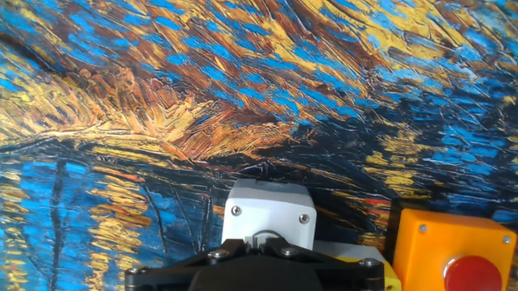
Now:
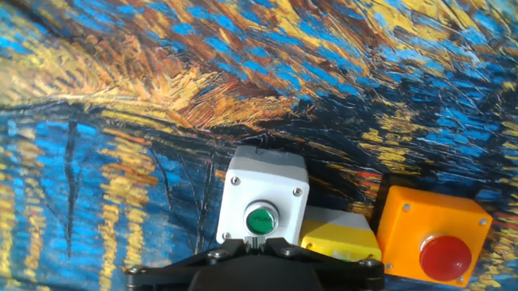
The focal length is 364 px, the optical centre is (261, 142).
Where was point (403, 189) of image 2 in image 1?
[416, 211]
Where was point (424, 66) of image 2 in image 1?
[422, 85]
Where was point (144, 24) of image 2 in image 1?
[139, 56]
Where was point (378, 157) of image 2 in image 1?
[385, 181]
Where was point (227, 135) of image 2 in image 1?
[224, 166]
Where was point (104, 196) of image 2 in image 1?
[93, 242]
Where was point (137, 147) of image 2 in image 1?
[130, 184]
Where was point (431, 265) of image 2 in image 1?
[459, 289]
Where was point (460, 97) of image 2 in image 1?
[461, 114]
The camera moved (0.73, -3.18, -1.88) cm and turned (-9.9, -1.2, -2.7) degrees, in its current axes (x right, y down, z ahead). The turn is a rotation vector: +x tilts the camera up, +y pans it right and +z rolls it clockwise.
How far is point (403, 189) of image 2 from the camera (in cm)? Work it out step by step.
Match in image 1: (416, 211)
Lens distortion: small
Corrected for the turn = (416, 211) rotated by (9.9, 1.2, 2.7) degrees = (420, 155)
Shift in y = 155 - 189 = -34 px
Pixels from centre = 155 - 142 = 13 px
Depth = (focal length * move down - pixels from centre * move ahead) / shift = (364 * (-3.18) - 13 * (-1.88)) / (-34) = (-1157.52 - (-24.44)) / (-34) = -1133.08 / (-34) = 33.3 cm
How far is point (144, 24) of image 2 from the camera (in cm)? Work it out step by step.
Match in image 1: (139, 56)
Lens distortion: small
Corrected for the turn = (139, 56) rotated by (9.9, 1.2, 2.7) degrees = (146, -19)
Shift in y = -19 - 24 = -43 px
Pixels from centre = -19 - 142 = -161 px
Depth = (focal length * move down - pixels from centre * move ahead) / shift = (364 * (-3.18) - (-161) * (-1.88)) / (-43) = (-1157.52 - 302.68) / (-43) = -1460.2 / (-43) = 34.0 cm
